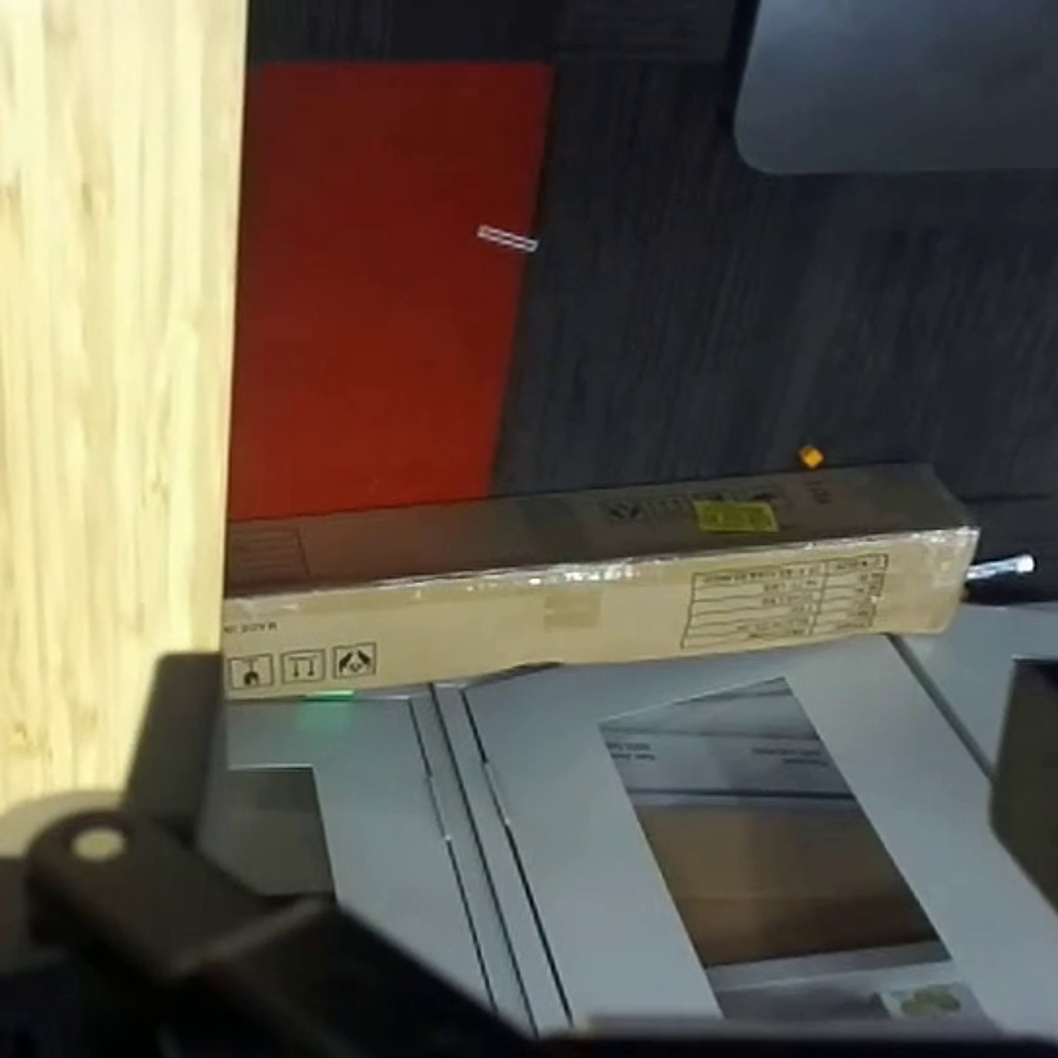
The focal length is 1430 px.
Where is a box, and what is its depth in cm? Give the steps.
Pixel: (793, 558)
Edge pixels: (590, 491), (607, 662)
Span in pixels = √((607 − 590)² + (662 − 491)²) = 172 px
Real span ≈ 17.6 cm
Distance from the camera = focal length × real span / span in pixels = 1430 × 17.6 / 172 = 146.3 cm
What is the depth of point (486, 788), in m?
1.399
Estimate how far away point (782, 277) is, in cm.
135.7
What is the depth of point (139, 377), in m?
0.356
